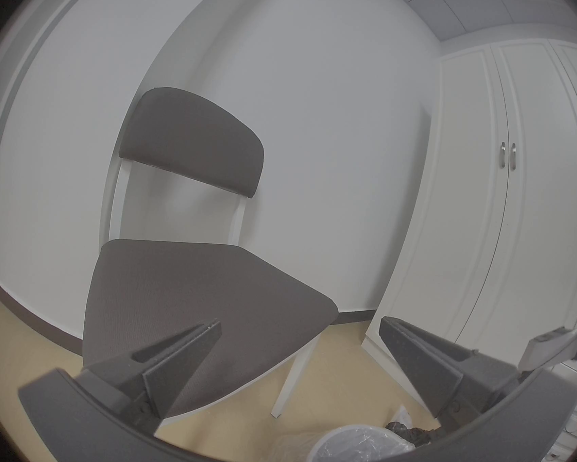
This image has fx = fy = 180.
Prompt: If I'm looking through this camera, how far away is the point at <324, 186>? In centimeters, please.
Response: Maybe 75.7 centimetres.

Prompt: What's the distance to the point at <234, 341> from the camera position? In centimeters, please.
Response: 16.5 centimetres from the camera.

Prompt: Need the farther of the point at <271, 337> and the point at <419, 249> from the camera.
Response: That would be the point at <419, 249>.

